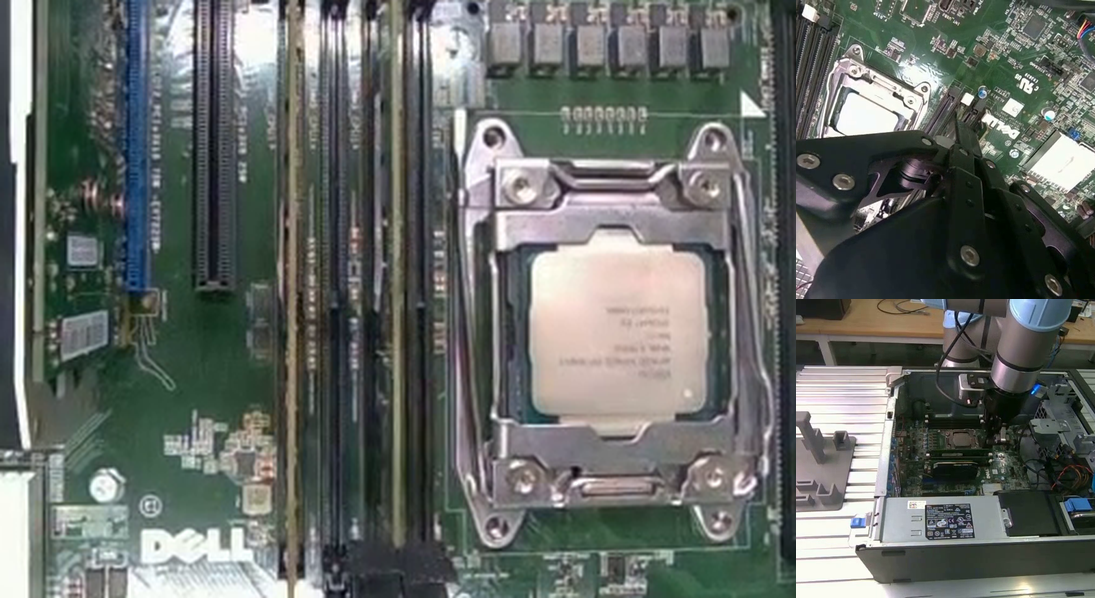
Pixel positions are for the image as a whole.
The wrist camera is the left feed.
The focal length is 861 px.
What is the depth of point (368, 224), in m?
0.206
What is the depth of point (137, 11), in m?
0.201
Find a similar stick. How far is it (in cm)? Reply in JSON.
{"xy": [293, 265], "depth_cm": 20.4}
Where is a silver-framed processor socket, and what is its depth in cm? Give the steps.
Pixel: (618, 329)
Endpoints: (451, 329), (762, 320)
Size in pixels = √((762 - 451)² + (329 - 320)²) = 311 px
Actual size ≈ 7.6 cm
Distance from the camera = focal length · actual size / size in pixels = 861 · 7.6 / 311 = 21.0 cm
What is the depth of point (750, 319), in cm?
21.1
